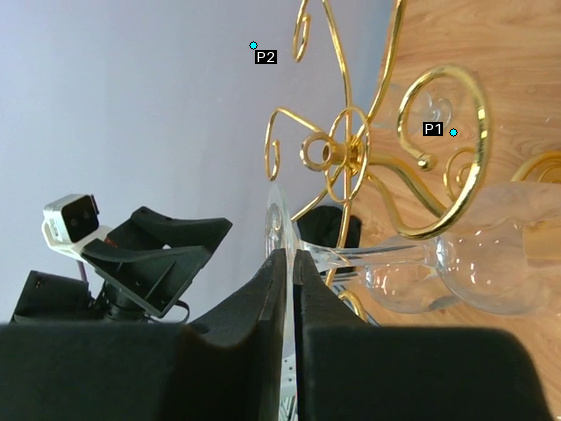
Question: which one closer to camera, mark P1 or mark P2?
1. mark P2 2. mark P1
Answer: 2. mark P1

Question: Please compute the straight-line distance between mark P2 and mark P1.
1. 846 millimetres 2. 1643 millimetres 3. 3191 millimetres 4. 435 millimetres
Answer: 4. 435 millimetres

